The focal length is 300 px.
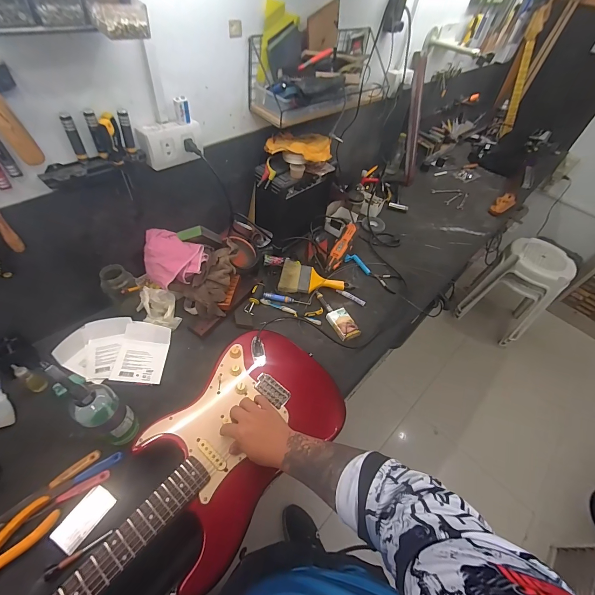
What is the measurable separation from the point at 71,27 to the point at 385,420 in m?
1.558

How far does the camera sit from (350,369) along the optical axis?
0.720 metres

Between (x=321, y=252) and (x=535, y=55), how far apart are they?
189.2 cm

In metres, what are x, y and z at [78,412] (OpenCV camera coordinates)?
(-0.370, 0.194, 0.508)

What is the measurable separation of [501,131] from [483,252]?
713 millimetres

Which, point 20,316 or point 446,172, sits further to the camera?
point 446,172

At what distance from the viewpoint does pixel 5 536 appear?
1.584 ft

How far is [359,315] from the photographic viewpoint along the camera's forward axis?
873 millimetres

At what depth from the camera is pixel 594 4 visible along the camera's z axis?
1462 millimetres

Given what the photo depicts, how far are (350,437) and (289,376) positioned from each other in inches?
35.24

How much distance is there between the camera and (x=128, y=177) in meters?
0.619

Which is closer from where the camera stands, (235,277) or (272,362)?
(272,362)

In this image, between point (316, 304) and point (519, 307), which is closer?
point (316, 304)

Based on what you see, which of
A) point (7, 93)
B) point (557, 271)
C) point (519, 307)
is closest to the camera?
point (7, 93)

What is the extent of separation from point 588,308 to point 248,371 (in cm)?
218.9

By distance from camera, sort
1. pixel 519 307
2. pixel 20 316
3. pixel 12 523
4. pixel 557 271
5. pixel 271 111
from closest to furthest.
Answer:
pixel 12 523 → pixel 20 316 → pixel 271 111 → pixel 557 271 → pixel 519 307

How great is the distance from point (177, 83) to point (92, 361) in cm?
61.3

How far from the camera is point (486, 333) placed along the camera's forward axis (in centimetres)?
183.8

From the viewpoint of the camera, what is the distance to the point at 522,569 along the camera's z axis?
211 mm

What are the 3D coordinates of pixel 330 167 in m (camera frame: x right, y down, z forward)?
(0.094, -0.367, 0.848)

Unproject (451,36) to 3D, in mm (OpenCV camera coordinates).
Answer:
(611, -1037, 1191)

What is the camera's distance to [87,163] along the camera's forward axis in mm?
555

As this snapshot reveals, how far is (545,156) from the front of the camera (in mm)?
1700
